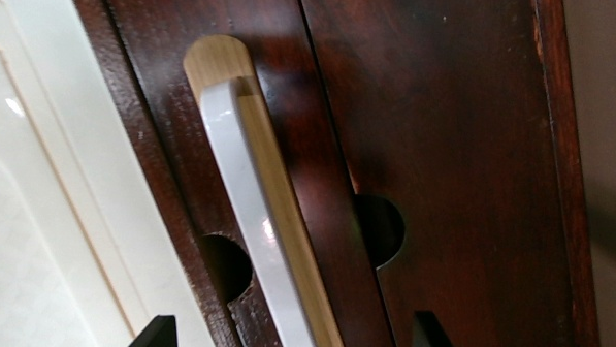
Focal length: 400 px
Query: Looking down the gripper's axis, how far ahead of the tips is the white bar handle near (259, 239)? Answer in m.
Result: 0.010 meters.
